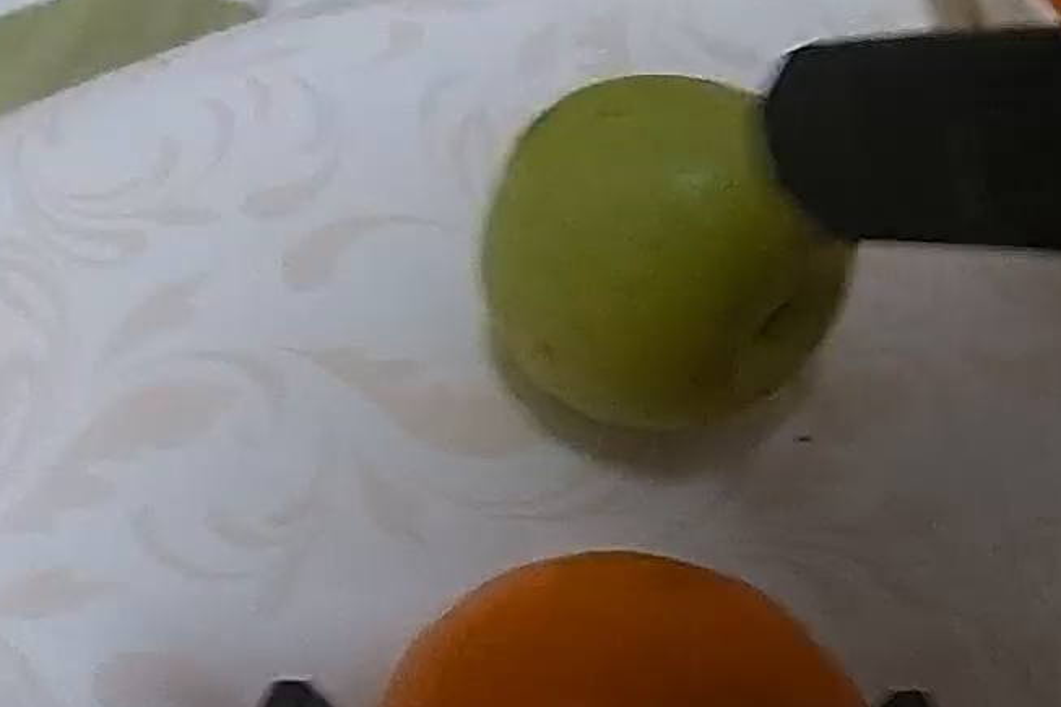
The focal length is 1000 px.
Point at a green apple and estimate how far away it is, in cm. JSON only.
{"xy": [660, 283], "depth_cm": 12.0}
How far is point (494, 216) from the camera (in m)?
0.131
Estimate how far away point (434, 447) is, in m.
0.147
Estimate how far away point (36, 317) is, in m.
0.142
